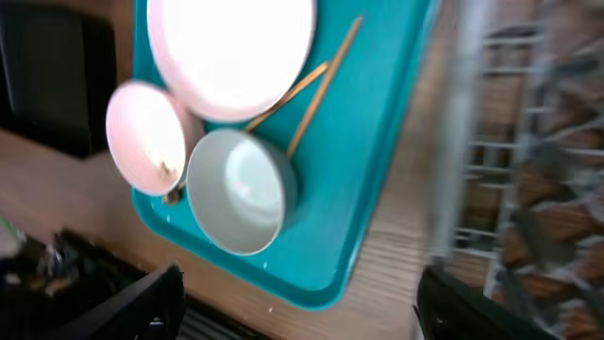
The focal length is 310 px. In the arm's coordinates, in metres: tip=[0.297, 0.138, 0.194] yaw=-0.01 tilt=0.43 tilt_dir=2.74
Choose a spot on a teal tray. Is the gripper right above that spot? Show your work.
Teal tray: at (376, 187)
Spot straight below the gripper: (385, 156)
Offset right in the image ≈ -0.006 m
Offset up in the image ≈ -0.029 m
Image right, in the arm's axes = (cos(yaw), sin(yaw)) = (cos(-0.01), sin(-0.01)) = (1.000, -0.010)
Image up, in the arm's axes = (-sin(yaw), cos(yaw)) = (0.010, 1.000)
Move = offset right × image right + offset up × image up = -0.006 × (1.000, -0.010) + (-0.029) × (0.010, 1.000) = (-0.006, -0.029) m
Target = tip + move = (0.297, 0.138) + (-0.006, -0.029) = (0.291, 0.109) m
Length of the move = √((-0.006)² + (-0.029)²) = 0.030 m
Lined up (within 0.02 m)? 0.030 ≥ 0.02, so no
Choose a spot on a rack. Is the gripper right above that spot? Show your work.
Rack: at (538, 170)
Spot straight below the gripper: (385, 156)
Offset right in the image ≈ 0.112 m
Offset up in the image ≈ -0.002 m
Image right, in the arm's axes = (cos(yaw), sin(yaw)) = (cos(-0.01), sin(-0.01)) = (1.000, -0.010)
Image up, in the arm's axes = (-sin(yaw), cos(yaw)) = (0.010, 1.000)
Move = offset right × image right + offset up × image up = 0.112 × (1.000, -0.010) + (-0.002) × (0.010, 1.000) = (0.112, -0.003) m
Target = tip + move = (0.297, 0.138) + (0.112, -0.003) = (0.409, 0.135) m
Length of the move = √(0.112² + (-0.003)²) = 0.112 m
Lined up (within 0.02 m)? 0.112 ≥ 0.02, so no
